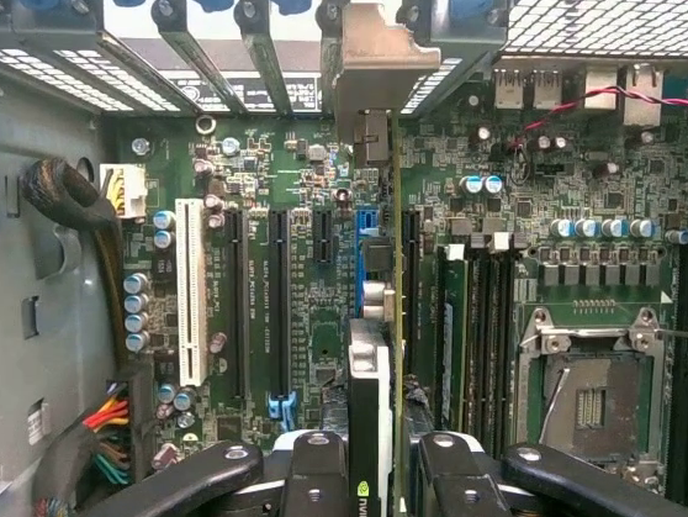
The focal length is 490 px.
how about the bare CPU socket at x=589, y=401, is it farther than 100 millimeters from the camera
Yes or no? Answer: yes
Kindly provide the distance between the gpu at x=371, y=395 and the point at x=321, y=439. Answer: around 2.0 centimeters
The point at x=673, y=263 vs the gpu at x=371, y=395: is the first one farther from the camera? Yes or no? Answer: yes
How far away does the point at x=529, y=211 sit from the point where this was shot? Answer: around 23.6 centimeters
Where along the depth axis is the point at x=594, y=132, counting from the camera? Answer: around 23.2 centimeters
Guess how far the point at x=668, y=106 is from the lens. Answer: around 23.3 centimeters
